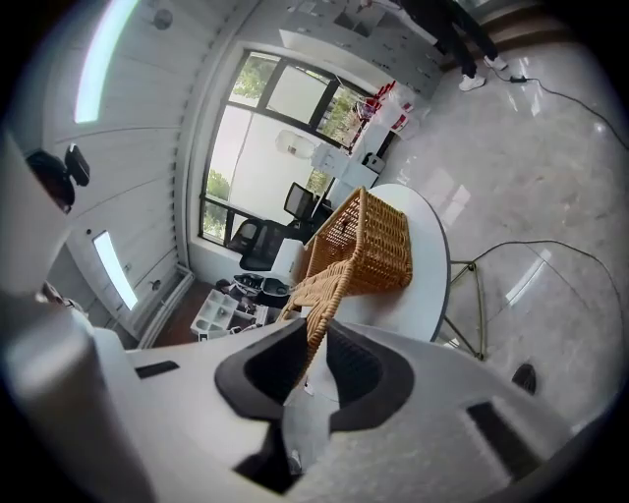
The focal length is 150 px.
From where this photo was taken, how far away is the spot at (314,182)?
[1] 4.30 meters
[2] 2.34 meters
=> 2
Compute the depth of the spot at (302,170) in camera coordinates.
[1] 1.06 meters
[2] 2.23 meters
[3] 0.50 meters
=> 2
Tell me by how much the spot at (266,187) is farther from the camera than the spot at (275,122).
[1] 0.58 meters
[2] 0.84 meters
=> 1
